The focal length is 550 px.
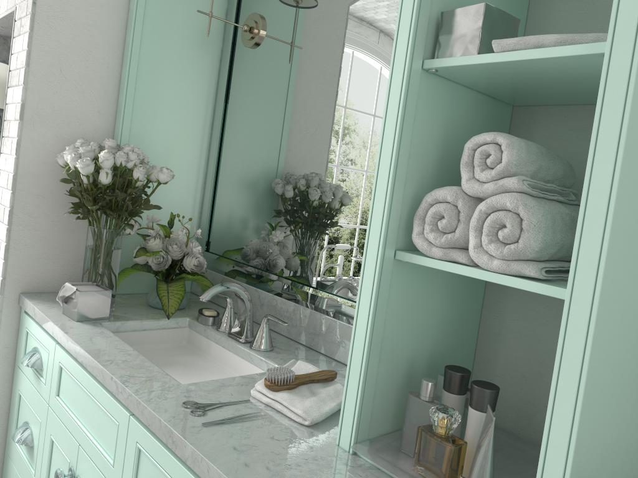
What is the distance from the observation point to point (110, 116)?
2.30 m

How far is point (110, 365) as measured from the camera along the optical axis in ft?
5.01

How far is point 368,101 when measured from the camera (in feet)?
6.04

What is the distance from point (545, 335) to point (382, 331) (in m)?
0.44

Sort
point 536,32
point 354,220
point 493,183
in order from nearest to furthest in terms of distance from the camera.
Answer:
point 493,183, point 536,32, point 354,220

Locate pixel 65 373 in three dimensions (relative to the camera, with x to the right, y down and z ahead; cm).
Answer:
(-81, 50, 175)

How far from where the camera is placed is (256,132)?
231 centimetres

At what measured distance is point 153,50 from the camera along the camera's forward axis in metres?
2.32

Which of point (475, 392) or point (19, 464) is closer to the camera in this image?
point (475, 392)

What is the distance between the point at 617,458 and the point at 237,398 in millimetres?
863

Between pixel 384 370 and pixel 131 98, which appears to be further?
pixel 131 98

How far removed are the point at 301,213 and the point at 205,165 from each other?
2.34 ft

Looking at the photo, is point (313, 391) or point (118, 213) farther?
point (118, 213)

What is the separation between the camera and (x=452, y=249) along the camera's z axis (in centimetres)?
111

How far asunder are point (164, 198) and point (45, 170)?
489mm

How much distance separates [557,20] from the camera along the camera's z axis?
138cm

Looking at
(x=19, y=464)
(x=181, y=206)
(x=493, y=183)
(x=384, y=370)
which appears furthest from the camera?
(x=181, y=206)

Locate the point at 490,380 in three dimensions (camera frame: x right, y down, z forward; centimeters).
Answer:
(45, 43, 145)

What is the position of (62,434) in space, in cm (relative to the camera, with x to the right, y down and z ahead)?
(-80, 68, 172)

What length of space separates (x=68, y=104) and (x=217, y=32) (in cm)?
73

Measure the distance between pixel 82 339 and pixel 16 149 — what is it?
840 millimetres

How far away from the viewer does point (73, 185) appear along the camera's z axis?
6.96 ft

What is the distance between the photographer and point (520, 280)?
99 cm
